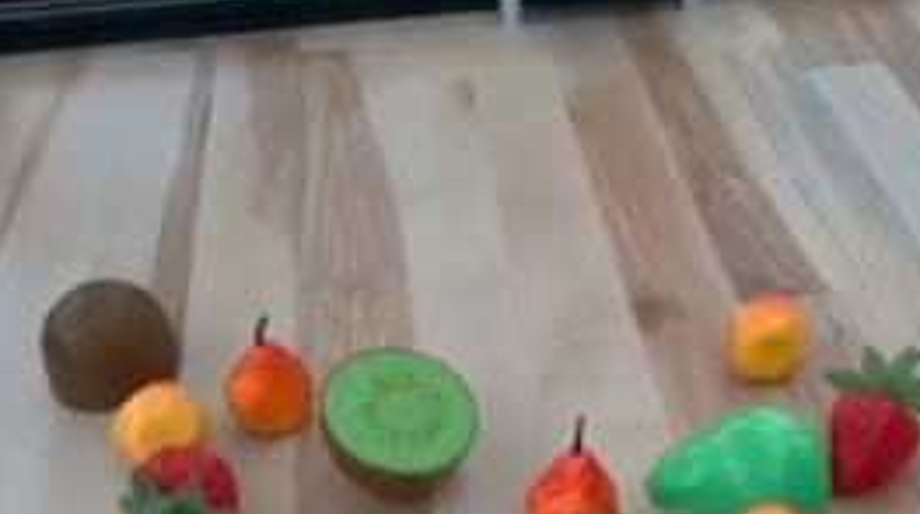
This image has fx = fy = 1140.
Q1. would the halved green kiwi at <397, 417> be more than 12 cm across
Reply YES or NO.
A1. NO

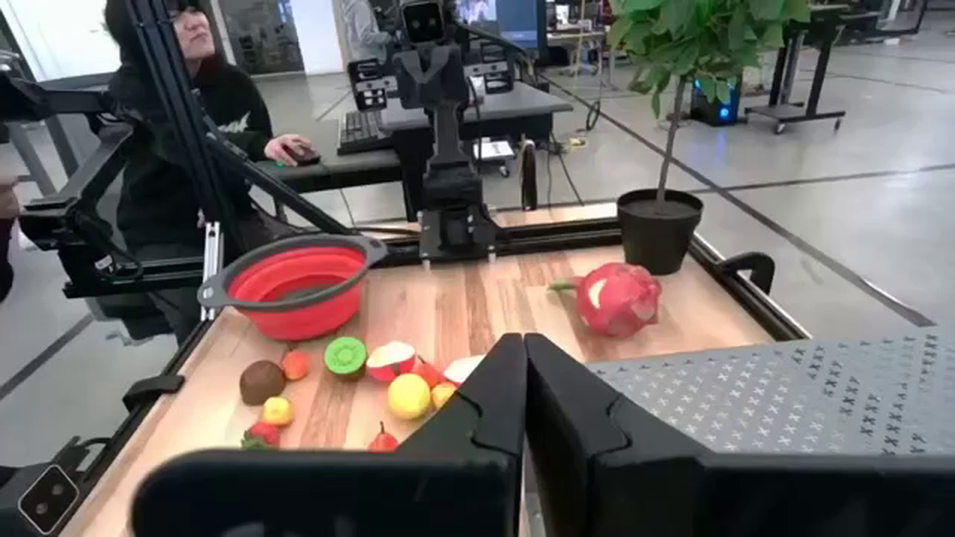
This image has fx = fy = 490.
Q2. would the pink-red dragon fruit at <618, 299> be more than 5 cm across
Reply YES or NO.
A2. YES

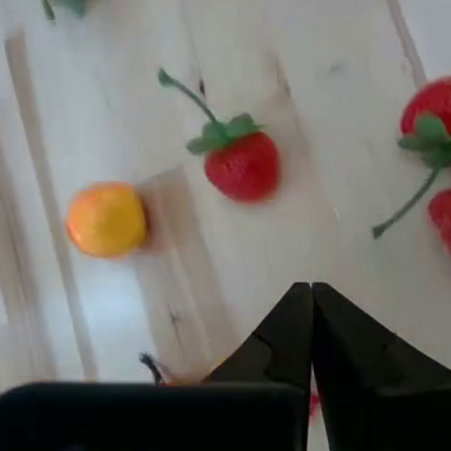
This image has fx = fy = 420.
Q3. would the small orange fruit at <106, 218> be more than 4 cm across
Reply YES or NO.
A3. NO

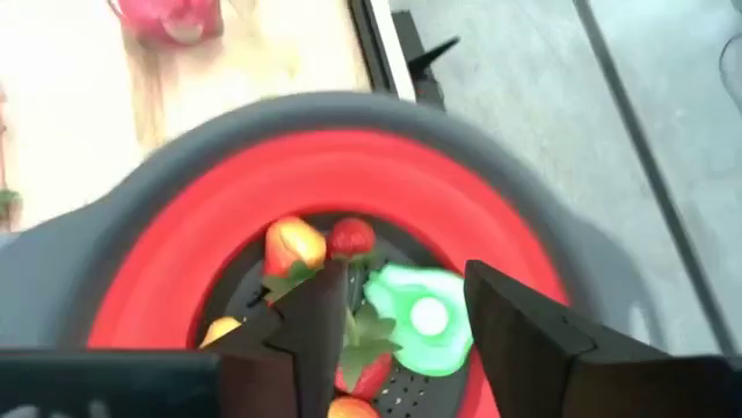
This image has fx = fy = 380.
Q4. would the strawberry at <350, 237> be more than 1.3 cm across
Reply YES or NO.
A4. YES

